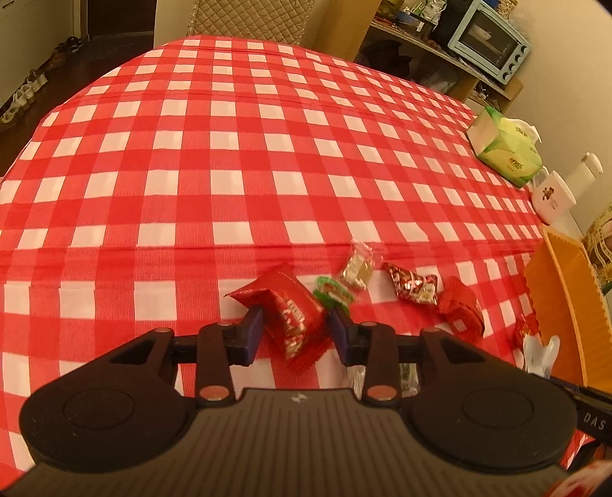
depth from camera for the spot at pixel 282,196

Approximately 0.238 m

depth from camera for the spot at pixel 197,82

Approximately 0.305 m

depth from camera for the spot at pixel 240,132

Approximately 0.270 m

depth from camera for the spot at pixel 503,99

Approximately 1.027 m

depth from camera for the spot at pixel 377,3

Approximately 0.638 m

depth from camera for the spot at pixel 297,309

Approximately 0.146 m

